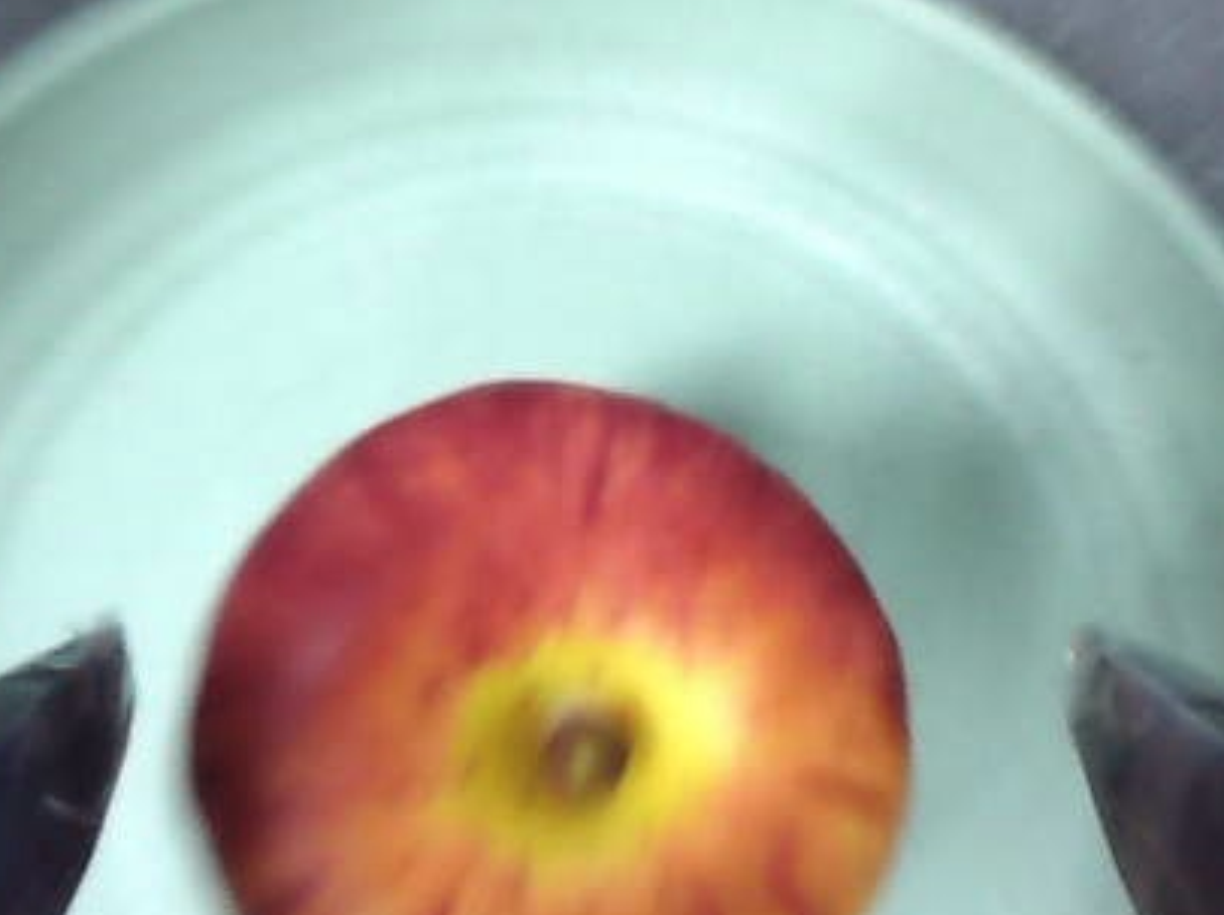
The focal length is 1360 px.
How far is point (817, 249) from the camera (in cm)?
18.1
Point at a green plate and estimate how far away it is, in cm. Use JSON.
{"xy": [361, 164], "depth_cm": 18.4}
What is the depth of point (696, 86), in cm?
17.9
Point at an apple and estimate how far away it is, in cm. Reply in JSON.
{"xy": [548, 744], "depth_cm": 11.2}
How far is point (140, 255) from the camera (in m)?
0.18
